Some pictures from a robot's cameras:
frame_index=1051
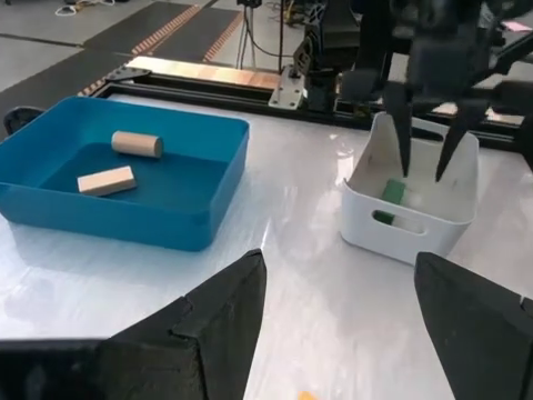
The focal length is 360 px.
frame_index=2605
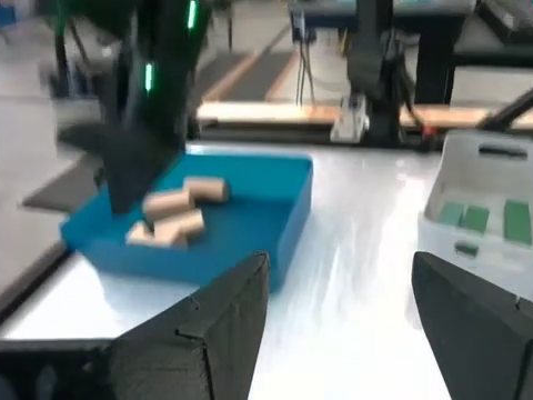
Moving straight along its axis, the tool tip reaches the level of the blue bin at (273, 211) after 35.7 cm.
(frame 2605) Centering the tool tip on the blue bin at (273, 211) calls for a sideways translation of 6.0 cm to the left.
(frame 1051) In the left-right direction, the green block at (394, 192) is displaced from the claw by 10.2 cm to the right.
